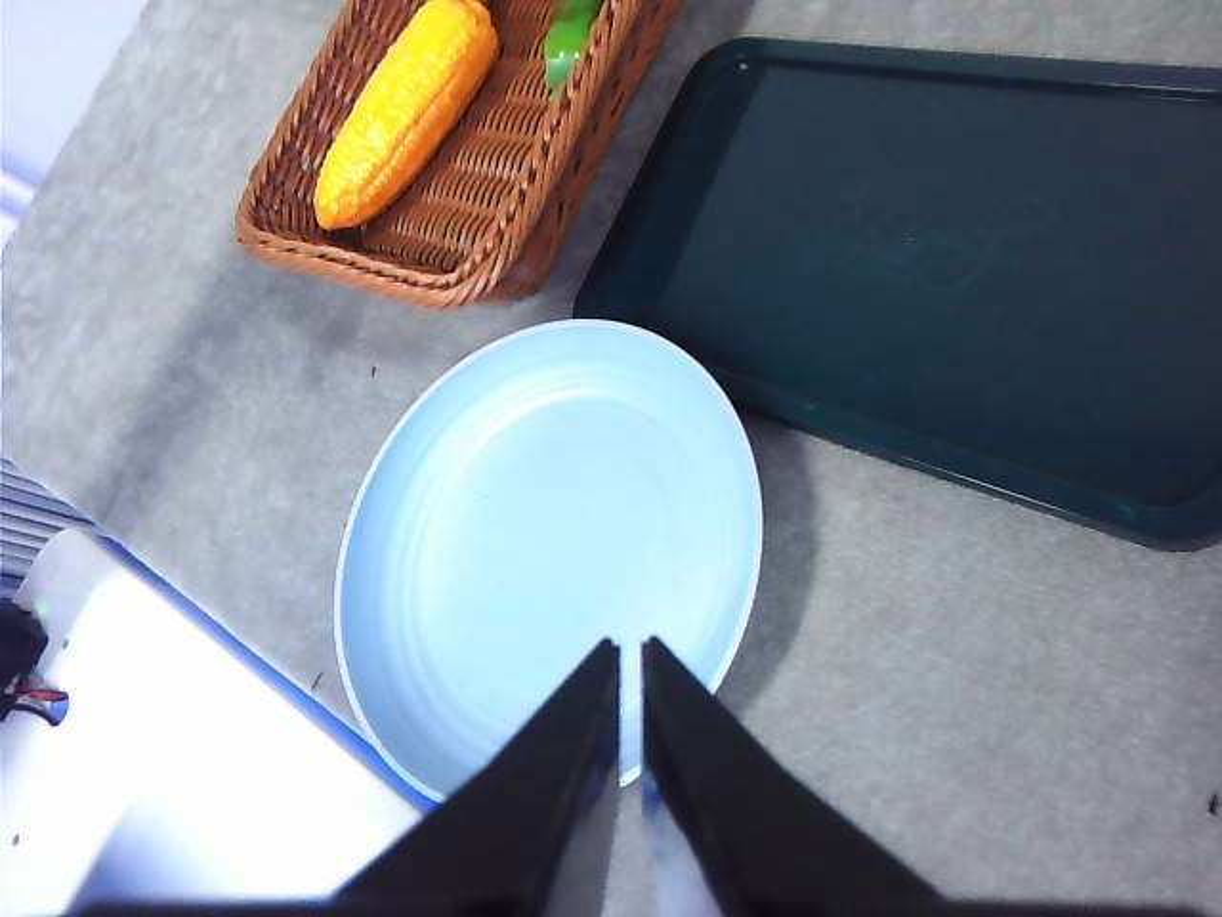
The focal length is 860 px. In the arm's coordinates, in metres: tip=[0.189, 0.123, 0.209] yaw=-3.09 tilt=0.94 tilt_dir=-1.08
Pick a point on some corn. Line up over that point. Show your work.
Corn: at (405, 107)
Spot straight below the gripper: (925, 778)
Error right in the image: about -0.195 m
Error up in the image: about 0.317 m
Image right, in the arm's axes = (cos(yaw), sin(yaw)) = (cos(-3.09), sin(-3.09)) = (-0.999, -0.052)
Image up, in the arm's axes = (-sin(yaw), cos(yaw)) = (0.052, -0.999)
Move = error right * image right + error up * image up = -0.195 * (-0.999, -0.052) + 0.317 * (0.052, -0.999) = (0.211, -0.307) m
Target = tip + move = (0.189, 0.123) + (0.211, -0.307) = (0.400, -0.184) m
Distance to move = sqrt(0.211^2 + (-0.307)^2) = 0.373 m
Lined up to begin with (within 0.02 m)? 0.373 >= 0.02, so no
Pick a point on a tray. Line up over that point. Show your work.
Tray: at (955, 268)
Spot straight below the gripper: (925, 778)
Error right in the image: about 0.037 m
Error up in the image: about 0.170 m
Image right, in the arm's axes = (cos(yaw), sin(yaw)) = (cos(-3.09), sin(-3.09)) = (-0.999, -0.052)
Image up, in the arm's axes = (-sin(yaw), cos(yaw)) = (0.052, -0.999)
Move = error right * image right + error up * image up = 0.037 * (-0.999, -0.052) + 0.170 * (0.052, -0.999) = (-0.028, -0.172) m
Target = tip + move = (0.189, 0.123) + (-0.028, -0.172) = (0.161, -0.049) m
Distance to move = sqrt((-0.028)^2 + (-0.172)^2) = 0.174 m
Lined up to begin with (within 0.02 m)? 0.174 >= 0.02, so no
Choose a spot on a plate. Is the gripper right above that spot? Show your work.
Plate: at (556, 537)
Spot straight below the gripper: (925, 778)
Error right in the image: about -0.137 m
Error up in the image: about 0.099 m
Image right, in the arm's axes = (cos(yaw), sin(yaw)) = (cos(-3.09), sin(-3.09)) = (-0.999, -0.052)
Image up, in the arm's axes = (-sin(yaw), cos(yaw)) = (0.052, -0.999)
Move = error right * image right + error up * image up = -0.137 * (-0.999, -0.052) + 0.099 * (0.052, -0.999) = (0.142, -0.092) m
Target = tip + move = (0.189, 0.123) + (0.142, -0.092) = (0.331, 0.031) m
Distance to move = sqrt(0.142^2 + (-0.092)^2) = 0.169 m
Lined up (within 0.02 m)? 0.169 >= 0.02, so no
